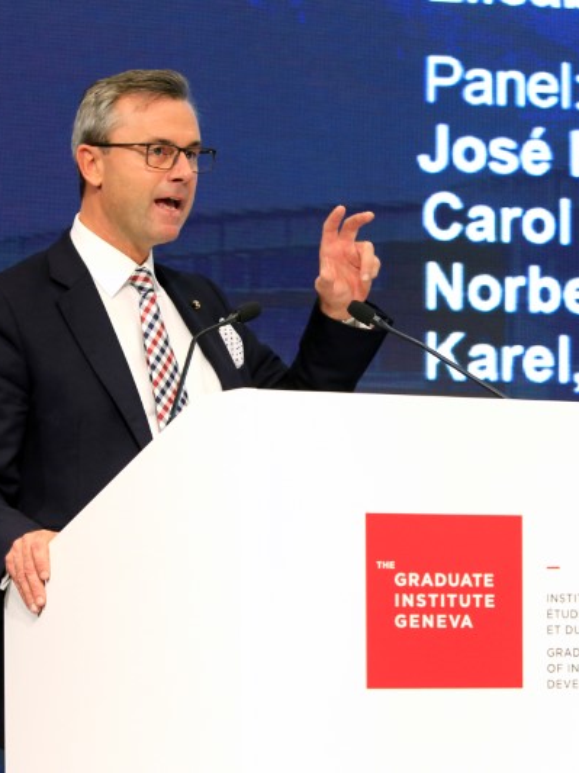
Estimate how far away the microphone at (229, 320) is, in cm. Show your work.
Opposite edges: (261, 306), (168, 420)
Actual size across the line of sight ≈ 18.8 cm
Size in pixels = √((261 - 168)² + (420 - 306)²) = 147 px
Focal length ≈ 3310 px
Distance = focal length × actual size / size in pixels = 3310 × 18.8 / 147 = 423.3 cm
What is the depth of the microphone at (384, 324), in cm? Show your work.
Opposite edges: (348, 305), (508, 397)
Actual size across the line of sight ≈ 24.5 cm
Size in pixels = √((508 - 348)² + (397 - 305)²) = 185 px
Distance = focal length × actual size / size in pixels = 3310 × 24.5 / 185 = 438.4 cm
